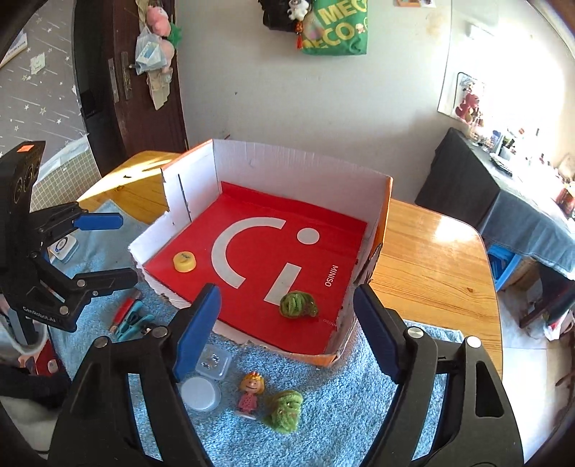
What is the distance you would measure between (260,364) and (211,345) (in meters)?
0.052

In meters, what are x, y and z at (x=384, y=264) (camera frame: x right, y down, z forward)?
(0.140, 0.051, 0.291)

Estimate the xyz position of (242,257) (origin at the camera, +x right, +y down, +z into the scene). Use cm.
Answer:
(-5.7, 3.8, 29.0)

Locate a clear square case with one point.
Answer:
(215,360)

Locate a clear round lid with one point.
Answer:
(198, 393)

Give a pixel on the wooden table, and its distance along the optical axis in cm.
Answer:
[431,259], 29.6 cm

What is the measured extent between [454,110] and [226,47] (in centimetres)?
137.2

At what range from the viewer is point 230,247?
0.992ft

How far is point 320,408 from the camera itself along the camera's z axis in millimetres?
157

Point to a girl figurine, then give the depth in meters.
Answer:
[248, 393], 0.161 meters

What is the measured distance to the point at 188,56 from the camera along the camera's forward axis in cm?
107.7

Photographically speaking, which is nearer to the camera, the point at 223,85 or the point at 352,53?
the point at 352,53

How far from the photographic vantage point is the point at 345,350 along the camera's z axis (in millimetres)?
198

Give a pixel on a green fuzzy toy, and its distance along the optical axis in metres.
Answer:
(284, 408), 0.139 metres

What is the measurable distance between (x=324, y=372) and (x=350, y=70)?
1237 mm

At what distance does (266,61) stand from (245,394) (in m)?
1.408

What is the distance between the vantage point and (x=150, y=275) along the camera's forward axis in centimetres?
25.4

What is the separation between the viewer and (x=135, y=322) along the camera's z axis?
0.659 ft

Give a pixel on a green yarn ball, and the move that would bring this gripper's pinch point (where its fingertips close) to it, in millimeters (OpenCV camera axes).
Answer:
[298, 304], offset (11, 37, 78)

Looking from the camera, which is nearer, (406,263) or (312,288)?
(312,288)

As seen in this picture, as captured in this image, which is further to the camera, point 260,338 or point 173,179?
point 173,179

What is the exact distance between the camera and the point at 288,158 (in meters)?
0.301

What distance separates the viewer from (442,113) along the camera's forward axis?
0.839m
